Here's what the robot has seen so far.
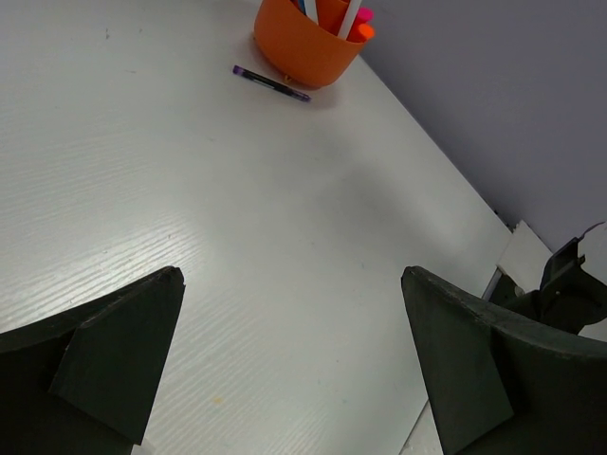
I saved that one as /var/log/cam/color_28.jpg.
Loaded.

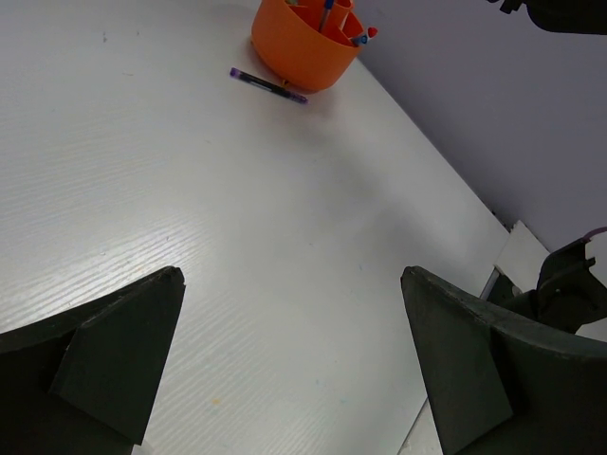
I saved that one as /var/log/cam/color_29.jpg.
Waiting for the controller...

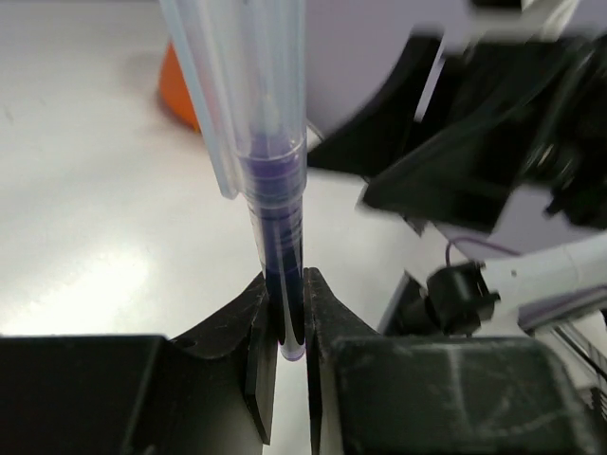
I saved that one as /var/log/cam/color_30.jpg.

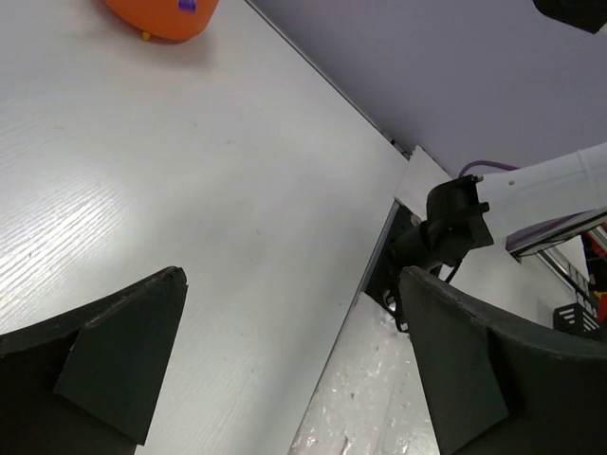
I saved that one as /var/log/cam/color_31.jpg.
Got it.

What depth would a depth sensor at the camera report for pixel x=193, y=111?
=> ~44.5 centimetres
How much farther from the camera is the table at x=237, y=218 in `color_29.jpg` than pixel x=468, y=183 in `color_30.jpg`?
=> 18.1 centimetres
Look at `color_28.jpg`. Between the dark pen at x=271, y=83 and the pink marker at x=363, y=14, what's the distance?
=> ~15.1 centimetres
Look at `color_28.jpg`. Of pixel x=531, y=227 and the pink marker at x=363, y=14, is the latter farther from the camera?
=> no
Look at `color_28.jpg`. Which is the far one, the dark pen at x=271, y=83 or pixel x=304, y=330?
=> the dark pen at x=271, y=83
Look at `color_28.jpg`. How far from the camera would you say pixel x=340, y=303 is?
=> ~36.9 centimetres
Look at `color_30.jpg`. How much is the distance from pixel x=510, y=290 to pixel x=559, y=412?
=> ~48.7 centimetres
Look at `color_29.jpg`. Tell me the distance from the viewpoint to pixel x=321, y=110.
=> ~54.3 centimetres
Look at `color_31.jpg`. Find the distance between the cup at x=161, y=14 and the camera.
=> ~42.5 centimetres
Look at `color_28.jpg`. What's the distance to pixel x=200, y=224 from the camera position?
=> ~33.1 centimetres
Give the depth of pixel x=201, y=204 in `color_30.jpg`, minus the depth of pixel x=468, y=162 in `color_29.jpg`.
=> -22.6 centimetres
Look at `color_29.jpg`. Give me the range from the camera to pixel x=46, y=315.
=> ~23.7 centimetres
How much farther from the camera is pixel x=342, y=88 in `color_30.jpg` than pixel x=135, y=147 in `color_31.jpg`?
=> 36.6 centimetres
